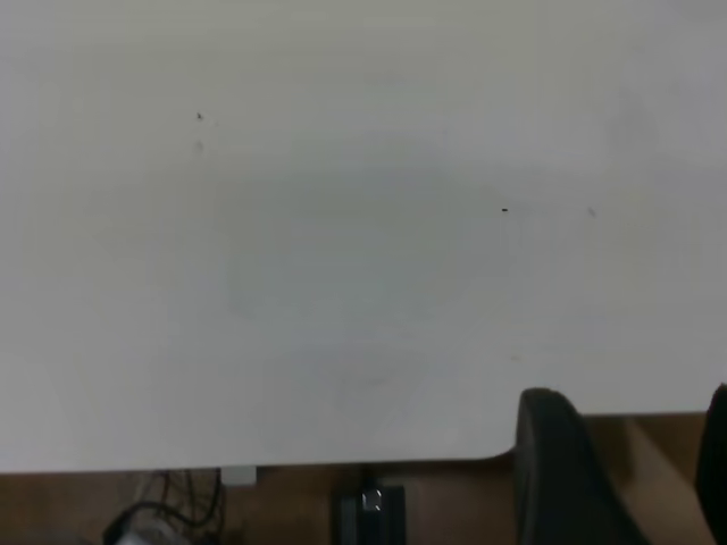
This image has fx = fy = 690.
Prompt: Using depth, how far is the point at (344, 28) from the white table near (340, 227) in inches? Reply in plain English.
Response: Roughly 5.9 inches in a straight line.

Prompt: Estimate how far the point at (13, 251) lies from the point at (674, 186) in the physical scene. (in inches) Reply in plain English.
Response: 17.1 inches or so.

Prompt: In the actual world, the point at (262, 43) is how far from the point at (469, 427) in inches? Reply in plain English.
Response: They're about 11.7 inches apart.

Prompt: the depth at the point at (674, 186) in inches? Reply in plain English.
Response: I'd estimate 18.6 inches.

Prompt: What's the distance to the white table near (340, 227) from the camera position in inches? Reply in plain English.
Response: 18.0 inches or so.

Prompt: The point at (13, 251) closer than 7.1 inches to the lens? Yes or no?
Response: no

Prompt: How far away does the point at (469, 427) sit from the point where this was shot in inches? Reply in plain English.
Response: Somewhere near 16.8 inches.

